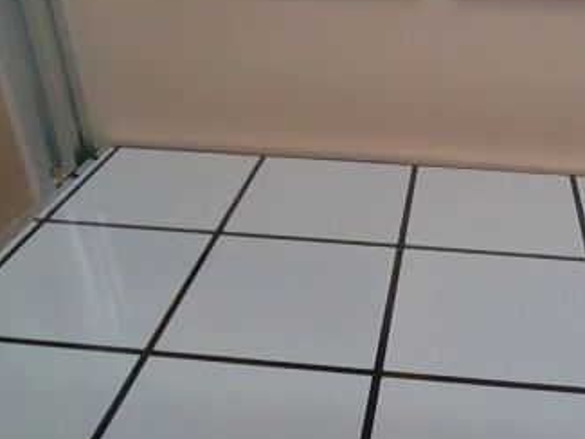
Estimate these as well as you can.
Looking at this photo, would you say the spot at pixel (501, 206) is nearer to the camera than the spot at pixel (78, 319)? no
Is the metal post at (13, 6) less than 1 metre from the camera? yes
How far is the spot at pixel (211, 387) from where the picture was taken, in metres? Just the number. 0.290
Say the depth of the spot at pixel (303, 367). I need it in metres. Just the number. 0.296
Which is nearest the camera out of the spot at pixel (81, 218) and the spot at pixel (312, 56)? spot at pixel (81, 218)
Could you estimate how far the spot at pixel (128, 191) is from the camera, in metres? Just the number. 0.445
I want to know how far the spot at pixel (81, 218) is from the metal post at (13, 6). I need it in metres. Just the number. 0.156
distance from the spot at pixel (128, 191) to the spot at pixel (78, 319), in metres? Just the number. 0.125
